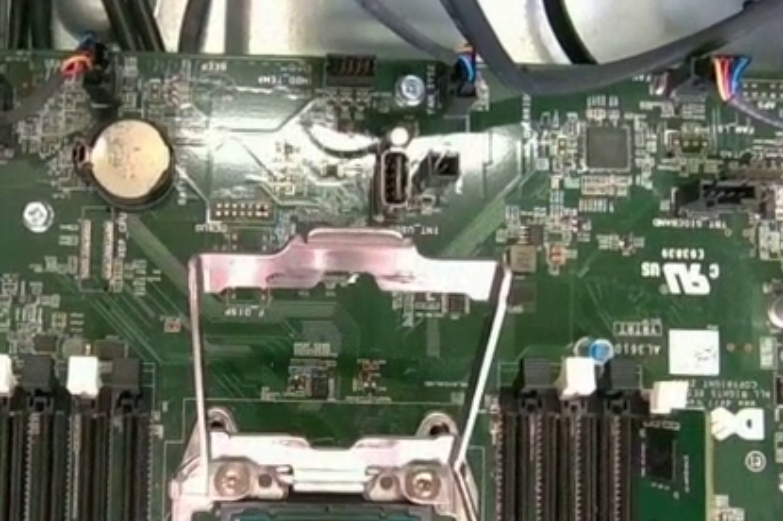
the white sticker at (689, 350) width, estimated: 1.3 cm
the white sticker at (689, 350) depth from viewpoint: 19.1 cm
